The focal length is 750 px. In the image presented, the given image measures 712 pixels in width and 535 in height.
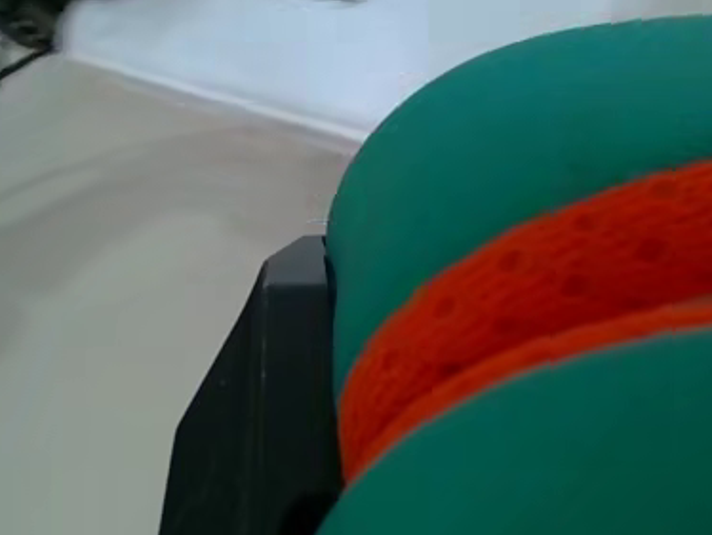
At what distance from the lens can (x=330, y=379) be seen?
66 millimetres

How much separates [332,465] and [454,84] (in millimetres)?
40

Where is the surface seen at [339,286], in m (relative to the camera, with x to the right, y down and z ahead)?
(-0.002, 0.002, 0.075)

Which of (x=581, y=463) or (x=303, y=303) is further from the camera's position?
(x=303, y=303)

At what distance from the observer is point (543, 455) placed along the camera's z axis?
0.05 meters

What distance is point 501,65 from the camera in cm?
7.6

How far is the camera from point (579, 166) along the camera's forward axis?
0.209 ft

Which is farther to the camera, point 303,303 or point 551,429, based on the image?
point 303,303

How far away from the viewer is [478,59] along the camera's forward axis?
0.263ft

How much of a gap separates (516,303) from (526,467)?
14 mm

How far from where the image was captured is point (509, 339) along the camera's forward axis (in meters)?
0.06

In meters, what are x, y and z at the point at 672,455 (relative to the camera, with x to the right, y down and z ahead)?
(0.019, 0.011, 0.047)

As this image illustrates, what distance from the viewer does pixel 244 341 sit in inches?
2.82

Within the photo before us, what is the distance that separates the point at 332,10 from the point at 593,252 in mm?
189

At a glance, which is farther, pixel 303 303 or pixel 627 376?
pixel 303 303

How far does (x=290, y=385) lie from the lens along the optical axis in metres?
0.07

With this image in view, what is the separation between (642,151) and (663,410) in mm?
24

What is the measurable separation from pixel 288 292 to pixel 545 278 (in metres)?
0.03

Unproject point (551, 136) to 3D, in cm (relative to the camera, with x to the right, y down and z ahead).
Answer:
(1.7, -1.1, 6.6)

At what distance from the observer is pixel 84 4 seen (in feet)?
0.86
